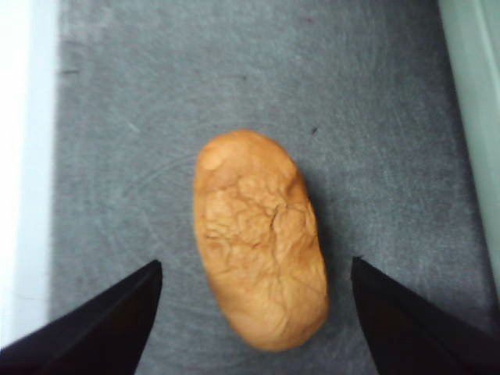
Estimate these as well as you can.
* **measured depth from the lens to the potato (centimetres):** 13.7
